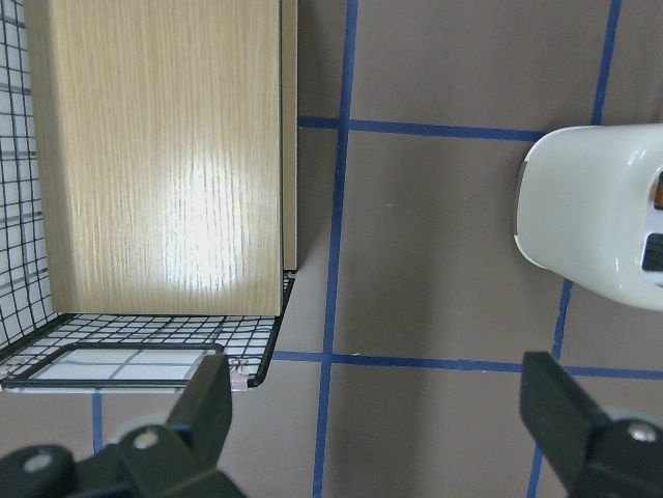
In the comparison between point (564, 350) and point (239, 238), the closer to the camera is point (239, 238).
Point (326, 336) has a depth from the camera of 487 millimeters.
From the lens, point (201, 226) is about 377 millimeters away.
